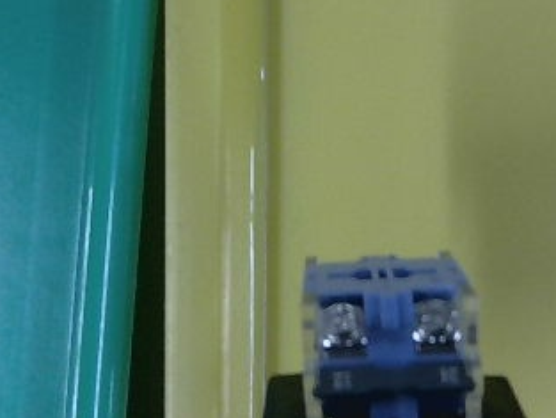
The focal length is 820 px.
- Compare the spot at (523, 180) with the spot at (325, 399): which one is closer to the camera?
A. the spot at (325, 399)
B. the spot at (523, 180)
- A. the spot at (325, 399)
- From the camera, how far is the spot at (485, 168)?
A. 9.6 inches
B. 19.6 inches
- A. 9.6 inches
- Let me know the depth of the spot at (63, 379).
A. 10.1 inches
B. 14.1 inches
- A. 10.1 inches
